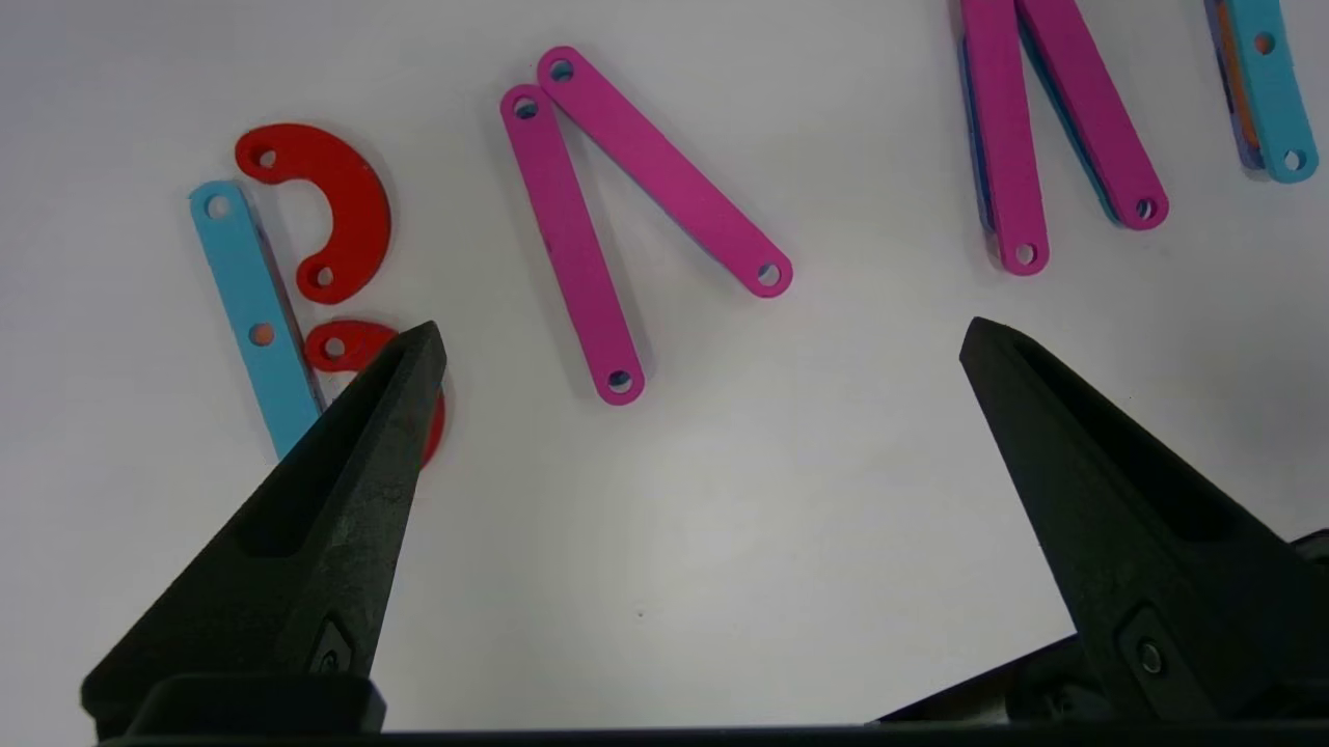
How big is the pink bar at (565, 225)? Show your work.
Physical size ≈ 13.2 cm
Edges: (519, 87), (625, 403)
Size in the image = √((625 − 519)² + (403 − 87)²) = 333 px
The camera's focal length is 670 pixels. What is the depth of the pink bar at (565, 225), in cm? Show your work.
Distance from the camera = focal length × physical size / size in the image = 670 × 13.2 / 333 = 26.6 cm
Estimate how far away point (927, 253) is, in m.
0.283
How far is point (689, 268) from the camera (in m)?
0.277
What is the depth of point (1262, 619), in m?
0.066
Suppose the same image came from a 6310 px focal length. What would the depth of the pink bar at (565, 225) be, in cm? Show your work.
Distance from the camera = focal length × physical size / size in the image = 6310 × 13.2 / 333 = 250.1 cm
